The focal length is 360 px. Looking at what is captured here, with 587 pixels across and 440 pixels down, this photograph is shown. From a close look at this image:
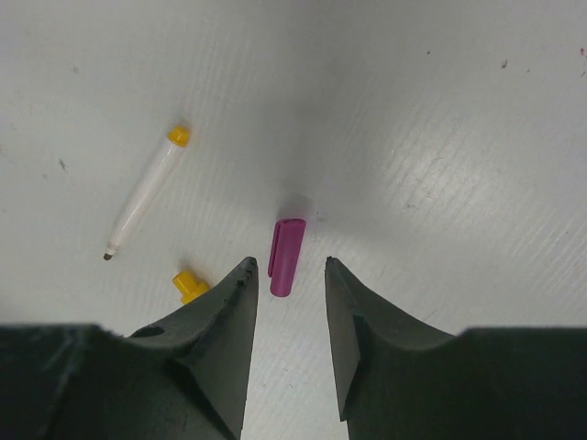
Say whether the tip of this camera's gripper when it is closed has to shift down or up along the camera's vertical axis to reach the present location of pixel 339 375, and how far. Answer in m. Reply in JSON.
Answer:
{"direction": "down", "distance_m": 0.027}

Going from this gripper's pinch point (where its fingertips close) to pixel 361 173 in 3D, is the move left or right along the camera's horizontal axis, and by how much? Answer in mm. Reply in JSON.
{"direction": "right", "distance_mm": 32}

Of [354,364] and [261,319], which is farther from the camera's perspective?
[261,319]

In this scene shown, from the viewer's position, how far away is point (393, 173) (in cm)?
16.0

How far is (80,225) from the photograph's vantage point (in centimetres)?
19.2

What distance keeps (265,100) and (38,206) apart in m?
0.139

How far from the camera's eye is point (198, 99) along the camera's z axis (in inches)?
6.27

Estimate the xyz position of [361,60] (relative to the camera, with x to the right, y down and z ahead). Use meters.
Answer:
(0.027, -0.066, 0.145)

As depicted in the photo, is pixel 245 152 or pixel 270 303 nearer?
pixel 245 152

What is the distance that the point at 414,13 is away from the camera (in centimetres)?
13.7

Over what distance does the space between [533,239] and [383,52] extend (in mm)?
108

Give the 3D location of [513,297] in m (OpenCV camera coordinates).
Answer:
(0.107, 0.037, 0.173)

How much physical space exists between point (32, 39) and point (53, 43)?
0.033 ft

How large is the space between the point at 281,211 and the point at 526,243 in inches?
4.52

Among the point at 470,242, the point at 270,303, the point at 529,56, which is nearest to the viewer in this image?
the point at 529,56

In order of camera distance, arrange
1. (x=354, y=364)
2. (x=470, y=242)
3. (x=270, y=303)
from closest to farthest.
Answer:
1. (x=354, y=364)
2. (x=470, y=242)
3. (x=270, y=303)

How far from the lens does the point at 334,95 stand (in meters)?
0.151

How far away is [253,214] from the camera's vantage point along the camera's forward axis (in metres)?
0.176

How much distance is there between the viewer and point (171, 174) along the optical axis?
0.572 feet

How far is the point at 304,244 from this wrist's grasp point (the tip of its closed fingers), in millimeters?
30

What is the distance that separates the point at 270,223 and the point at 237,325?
0.285 ft

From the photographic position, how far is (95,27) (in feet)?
0.506

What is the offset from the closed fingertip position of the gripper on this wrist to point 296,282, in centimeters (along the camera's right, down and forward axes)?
(0.2, 1.4, 3.7)

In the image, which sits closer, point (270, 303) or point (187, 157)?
point (187, 157)

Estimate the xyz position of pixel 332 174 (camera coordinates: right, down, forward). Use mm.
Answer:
(17, -22, 164)

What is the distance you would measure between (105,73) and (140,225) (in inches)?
2.94

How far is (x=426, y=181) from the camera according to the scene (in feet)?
0.521
